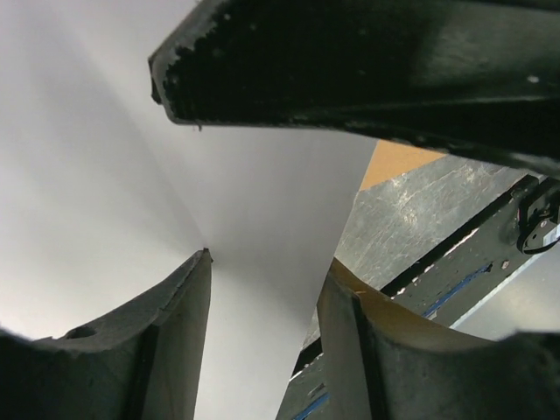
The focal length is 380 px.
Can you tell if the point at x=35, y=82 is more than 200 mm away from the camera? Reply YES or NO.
NO
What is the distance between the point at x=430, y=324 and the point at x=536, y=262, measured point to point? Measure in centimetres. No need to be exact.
45 cm
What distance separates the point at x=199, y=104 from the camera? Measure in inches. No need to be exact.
2 in
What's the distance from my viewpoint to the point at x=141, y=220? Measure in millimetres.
160 mm
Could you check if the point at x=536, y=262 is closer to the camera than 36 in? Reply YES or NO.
YES
